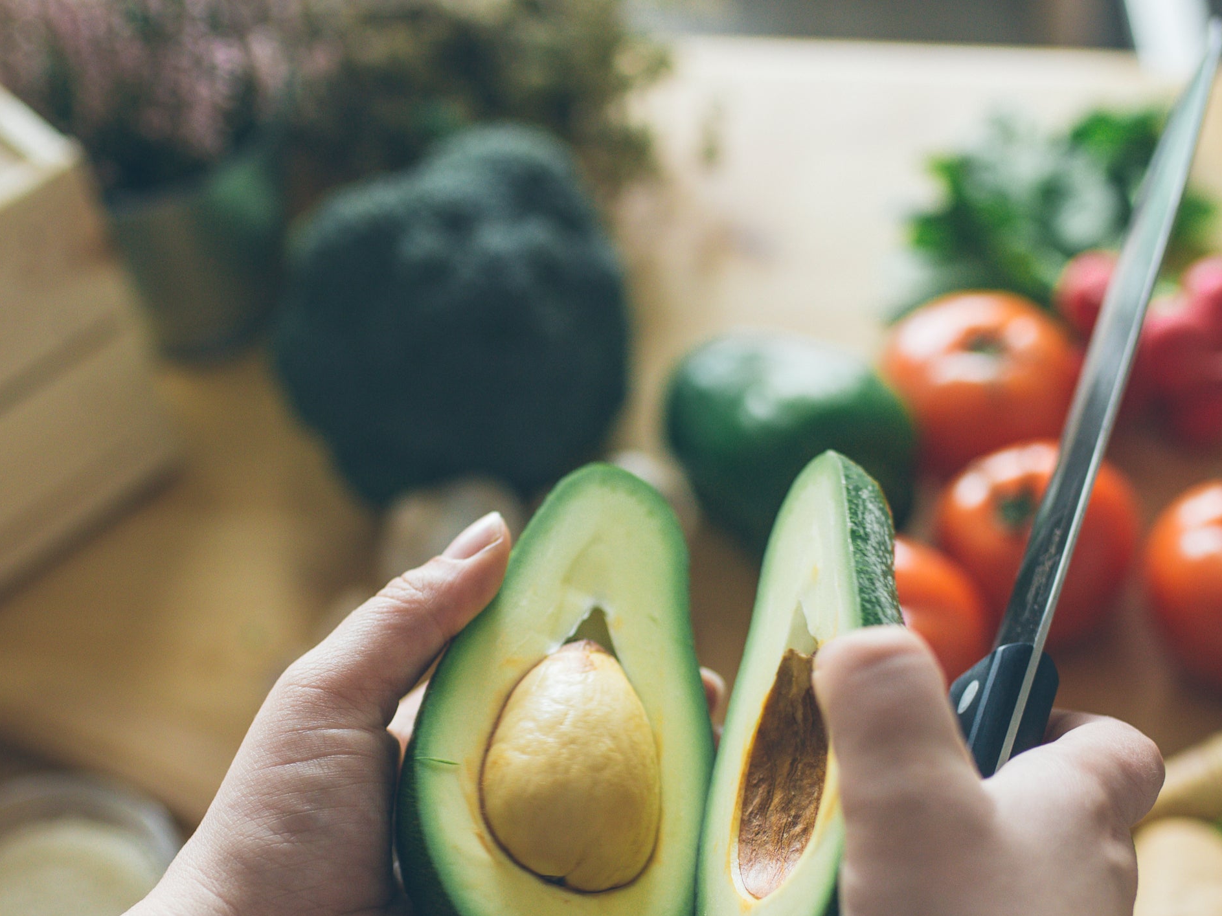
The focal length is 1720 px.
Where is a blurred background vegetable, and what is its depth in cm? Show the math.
Location: (459, 319)
Endpoints: (343, 473), (574, 161)
Size in the image = √((574 − 343)² + (473 − 161)²) = 388 px
True size ≈ 13.7 cm
Distance from the camera = focal length × true size / size in the image = 1720 × 13.7 / 388 = 60.7 cm
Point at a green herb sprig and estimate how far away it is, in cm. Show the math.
Location: (1040, 203)
Endpoints: (910, 245), (1201, 193)
Size in the image = √((1201 − 910)² + (245 − 193)²) = 296 px
True size ≈ 11.6 cm
Distance from the camera = focal length × true size / size in the image = 1720 × 11.6 / 296 = 67.4 cm
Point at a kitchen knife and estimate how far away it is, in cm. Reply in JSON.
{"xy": [1020, 639], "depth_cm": 39.7}
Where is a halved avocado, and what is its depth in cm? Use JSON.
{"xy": [788, 751], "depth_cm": 40.7}
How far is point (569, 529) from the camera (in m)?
0.41
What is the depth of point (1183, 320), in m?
0.61
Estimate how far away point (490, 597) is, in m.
0.41
